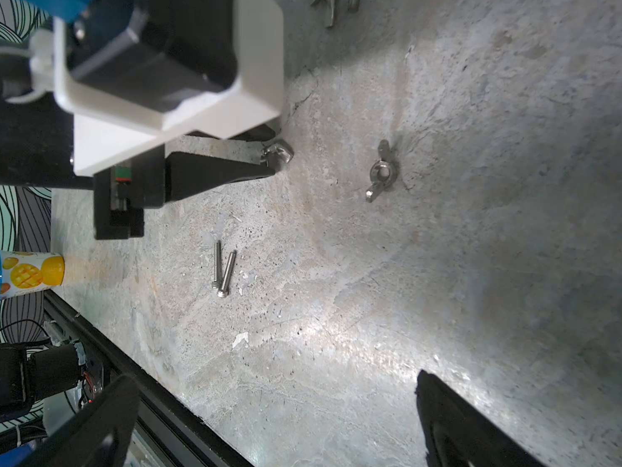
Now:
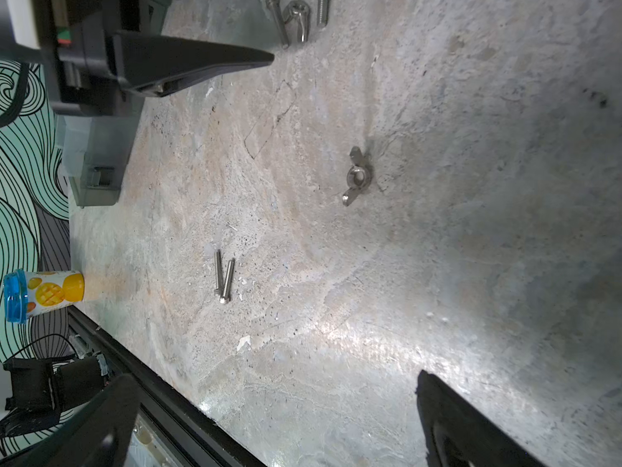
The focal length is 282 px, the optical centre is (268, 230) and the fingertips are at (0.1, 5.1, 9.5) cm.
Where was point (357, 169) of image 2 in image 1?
[383, 164]
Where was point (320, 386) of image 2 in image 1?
[323, 389]
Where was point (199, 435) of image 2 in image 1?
[183, 433]
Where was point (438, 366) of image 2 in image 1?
[457, 376]
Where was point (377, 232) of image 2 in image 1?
[399, 232]
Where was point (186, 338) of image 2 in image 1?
[176, 331]
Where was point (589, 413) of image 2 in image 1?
out of view
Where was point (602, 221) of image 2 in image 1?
out of view
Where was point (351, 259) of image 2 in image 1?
[368, 259]
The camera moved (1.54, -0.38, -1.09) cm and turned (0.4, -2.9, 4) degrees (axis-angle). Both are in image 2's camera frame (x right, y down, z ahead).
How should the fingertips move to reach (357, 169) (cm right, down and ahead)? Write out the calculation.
In image 1: (383, 164)
Lens distortion: small
Without the rotation = (383, 164) rotated by (-0.4, 2.9, -4) degrees = (395, 156)
Disparity in x = 395 - 357 = 38 px
Pixels from centre = 395 - 268 = 127 px
Depth = (focal length * move right - pixels from centre * move ahead) / disparity = (282 * 1.54 - 127 * (-1.09)) / 38 = (434.28 - (-138.43)) / 38 = 572.71 / 38 = 15.1 cm
Right of the camera: about 4.8 cm
Down from the camera: about -3.1 cm
From the fingertips = (right, down, depth) - fingertips = (4.8, -3.1, 15.1) - (0.1, 5.1, 9.5) = (4.7, -8.2, 5.6) cm
If I closed now, would that point be between the fingertips? no
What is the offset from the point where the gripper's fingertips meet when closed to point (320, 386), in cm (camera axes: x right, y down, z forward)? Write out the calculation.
In image 1: (323, 389)
Lens distortion: small
Without the rotation = (323, 389) rotated by (-0.4, 2.9, -4) degrees = (349, 389)
Disparity in x = 349 - 320 = 29 px
Pixels from centre = 349 - 268 = 81 px
Depth = (focal length * move right - pixels from centre * move ahead) / disparity = (282 * 1.54 - 81 * (-1.09)) / 29 = (434.28 - (-88.29)) / 29 = 522.57 / 29 = 18.0 cm
Right of the camera: about 3.3 cm
Down from the camera: about 9.3 cm
From the fingertips = (right, down, depth) - fingertips = (3.3, 9.3, 18.0) - (0.1, 5.1, 9.5) = (3.2, 4.2, 8.5) cm
If I closed now, would that point be between the fingertips? no
